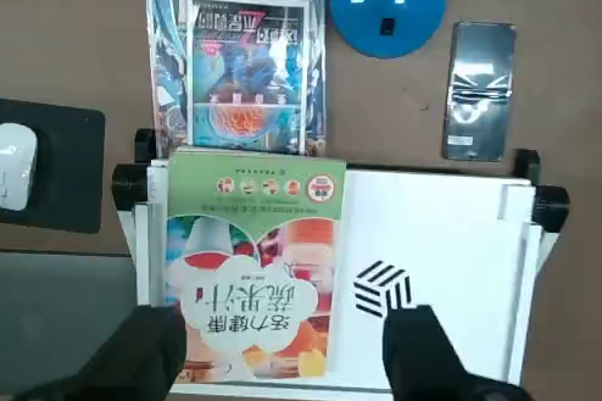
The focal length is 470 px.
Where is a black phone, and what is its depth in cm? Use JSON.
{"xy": [483, 90], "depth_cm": 57.7}
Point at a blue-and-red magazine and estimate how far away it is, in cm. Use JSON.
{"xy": [240, 56], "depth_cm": 55.0}
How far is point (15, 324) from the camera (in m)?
0.630
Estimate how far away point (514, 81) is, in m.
0.579
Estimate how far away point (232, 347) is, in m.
0.502
